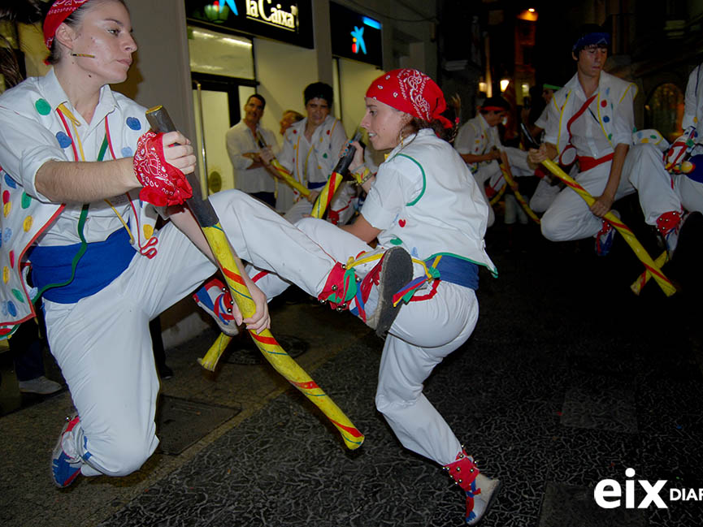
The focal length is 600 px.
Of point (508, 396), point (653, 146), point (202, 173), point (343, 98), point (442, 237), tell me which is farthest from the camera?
point (343, 98)

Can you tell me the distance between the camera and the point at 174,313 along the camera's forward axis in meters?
5.21

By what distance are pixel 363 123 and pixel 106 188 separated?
145 centimetres

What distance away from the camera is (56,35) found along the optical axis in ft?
7.15

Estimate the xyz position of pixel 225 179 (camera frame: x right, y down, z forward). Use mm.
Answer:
(-1629, -1093, 7666)

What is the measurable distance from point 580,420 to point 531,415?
28cm

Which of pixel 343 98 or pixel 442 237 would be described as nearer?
pixel 442 237

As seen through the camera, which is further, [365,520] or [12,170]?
[365,520]

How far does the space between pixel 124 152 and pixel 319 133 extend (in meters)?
4.37

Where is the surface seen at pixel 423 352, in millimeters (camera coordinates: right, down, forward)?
(304, 377, 2546)

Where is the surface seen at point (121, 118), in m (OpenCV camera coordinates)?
(-0.92, -0.58, 2.37)

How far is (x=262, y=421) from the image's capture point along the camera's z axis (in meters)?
3.67

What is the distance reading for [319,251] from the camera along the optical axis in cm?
239

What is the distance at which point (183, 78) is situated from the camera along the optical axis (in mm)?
5119

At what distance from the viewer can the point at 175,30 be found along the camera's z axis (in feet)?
16.6

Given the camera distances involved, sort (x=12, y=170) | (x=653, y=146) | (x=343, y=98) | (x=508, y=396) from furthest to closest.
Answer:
1. (x=343, y=98)
2. (x=653, y=146)
3. (x=508, y=396)
4. (x=12, y=170)

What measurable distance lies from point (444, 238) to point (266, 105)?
649 centimetres

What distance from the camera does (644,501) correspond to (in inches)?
110

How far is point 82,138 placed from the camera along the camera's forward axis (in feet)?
7.43

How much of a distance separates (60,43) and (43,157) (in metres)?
0.64

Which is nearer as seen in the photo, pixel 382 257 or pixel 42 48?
pixel 382 257

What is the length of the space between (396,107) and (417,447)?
153cm

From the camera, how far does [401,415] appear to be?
2632mm
